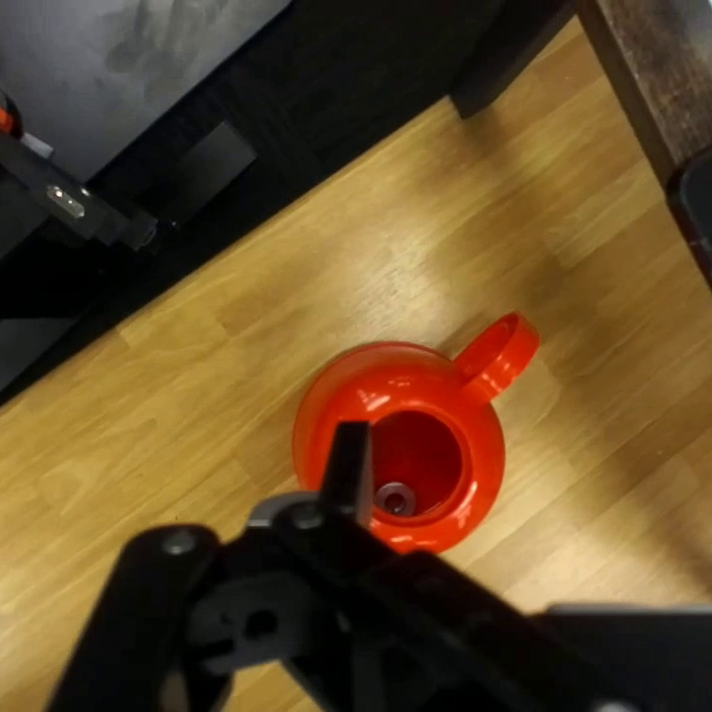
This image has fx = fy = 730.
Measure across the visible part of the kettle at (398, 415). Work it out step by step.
Real size ≈ 10.5 cm
Opposite edges: (306, 391), (503, 444)
Size in pixels = √((503 - 306)² + (444 - 391)²) = 204 px
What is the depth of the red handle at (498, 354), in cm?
33.8
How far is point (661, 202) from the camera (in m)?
0.432
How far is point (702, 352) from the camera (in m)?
0.442
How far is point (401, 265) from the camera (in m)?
0.408
